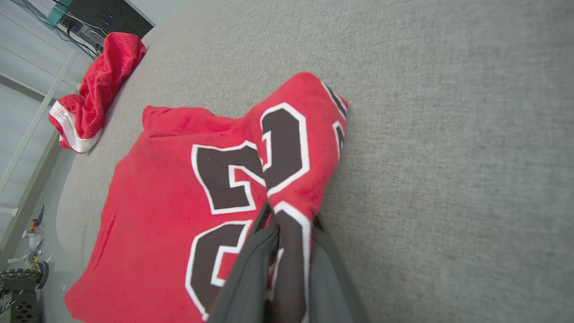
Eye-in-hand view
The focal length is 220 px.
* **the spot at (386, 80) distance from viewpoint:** 11.5 cm
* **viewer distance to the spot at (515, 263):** 7.2 cm
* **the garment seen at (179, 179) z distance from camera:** 13.8 cm
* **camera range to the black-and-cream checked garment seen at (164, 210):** black-and-cream checked garment not found
